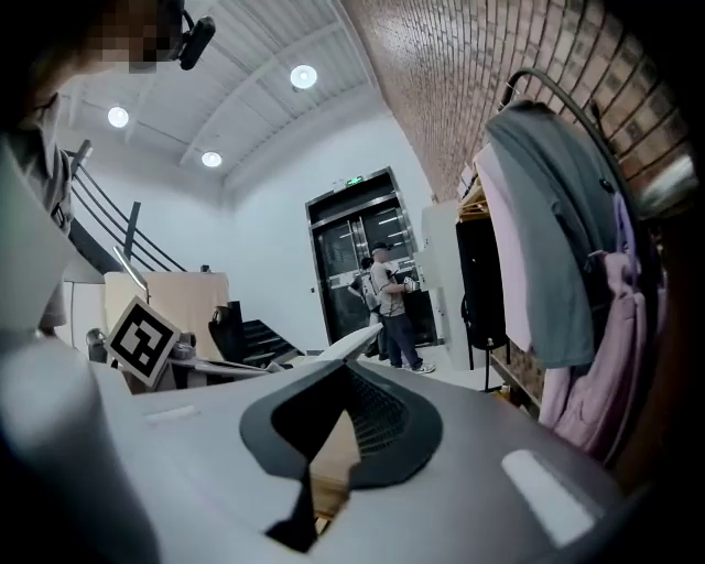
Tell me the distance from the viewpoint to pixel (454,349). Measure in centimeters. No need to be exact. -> 151
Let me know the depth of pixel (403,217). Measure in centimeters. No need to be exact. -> 268
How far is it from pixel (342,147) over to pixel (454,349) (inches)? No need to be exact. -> 162
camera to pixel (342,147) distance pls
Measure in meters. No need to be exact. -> 3.06
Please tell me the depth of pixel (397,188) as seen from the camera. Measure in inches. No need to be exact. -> 106
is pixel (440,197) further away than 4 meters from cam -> no
